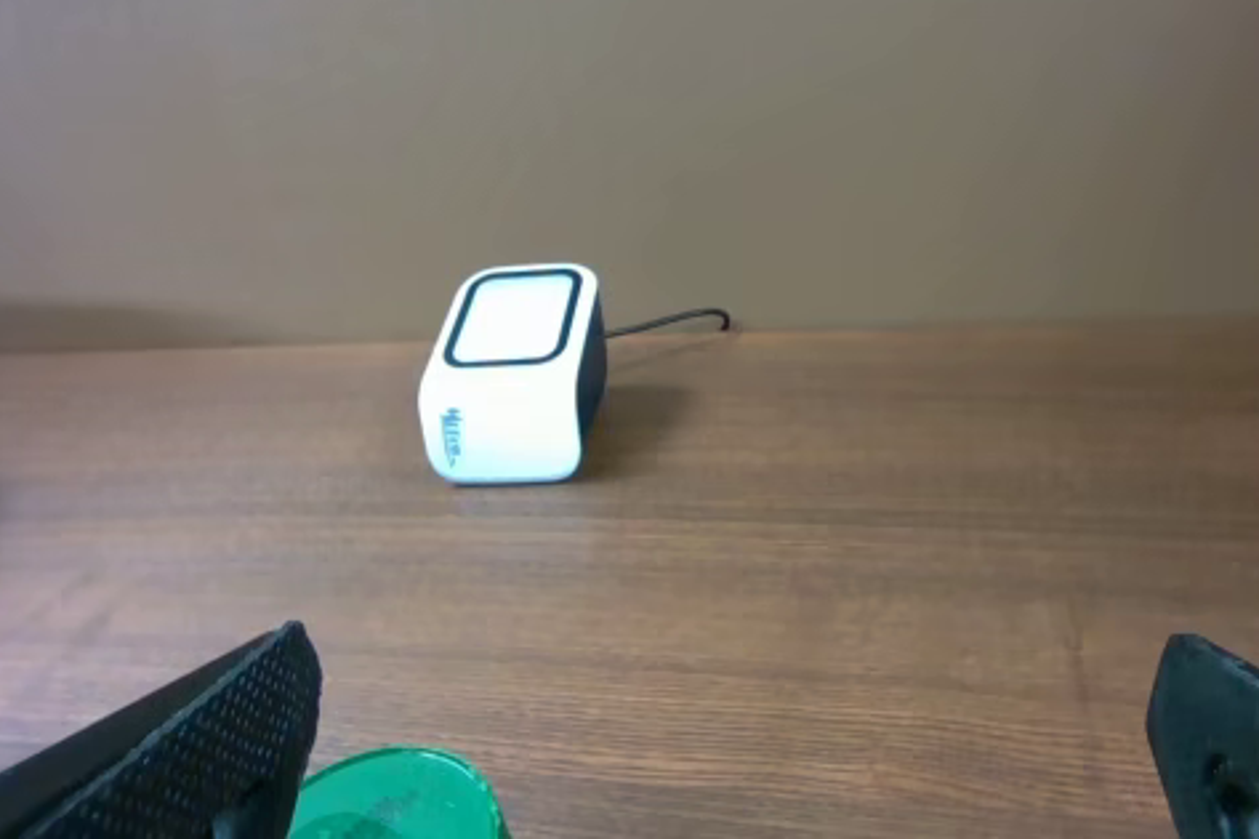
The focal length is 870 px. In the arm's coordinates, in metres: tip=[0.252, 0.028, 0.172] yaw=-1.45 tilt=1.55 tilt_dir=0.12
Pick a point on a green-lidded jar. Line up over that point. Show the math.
Green-lidded jar: at (397, 795)
Where the gripper would land: below the picture
Error right in the picture ≈ -0.092 m
Error up in the picture ≈ 0.072 m
Picture right, in the arm's axes = (cos(yaw), sin(yaw)) = (cos(-1.45), sin(-1.45)) = (0.121, -0.993)
Picture up, in the arm's axes = (-sin(yaw), cos(yaw)) = (0.993, 0.121)
Move = error right × picture right + error up × picture up = -0.092 × (0.121, -0.993) + 0.072 × (0.993, 0.121) = (0.060, 0.100) m
New position = tip + move = (0.252, 0.028) + (0.060, 0.100) = (0.312, 0.128) m
Distance to move = √(0.060² + 0.100²) = 0.117 m
Already lined up (within 0.02 m)? 0.117 ≥ 0.02, so no
